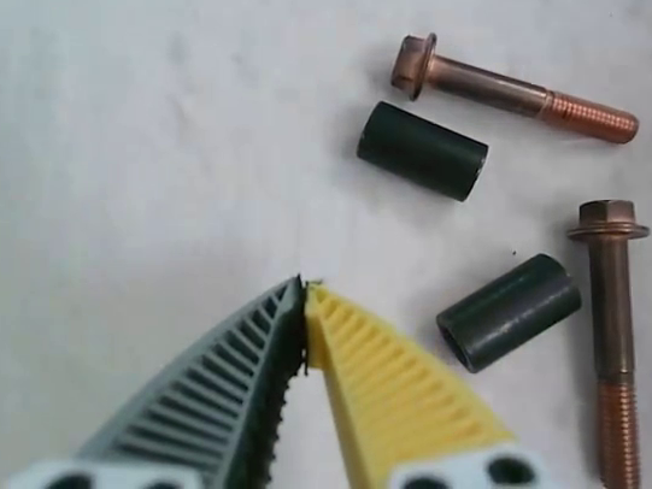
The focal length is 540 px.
the sleeve longest visible dimension (centimetres) = 3.5
the sleeve aperture needed (centimetres) = 1.7
depth at the sleeve (centimetres) = 15.3
depth to the table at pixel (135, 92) (centimetres) = 17.8
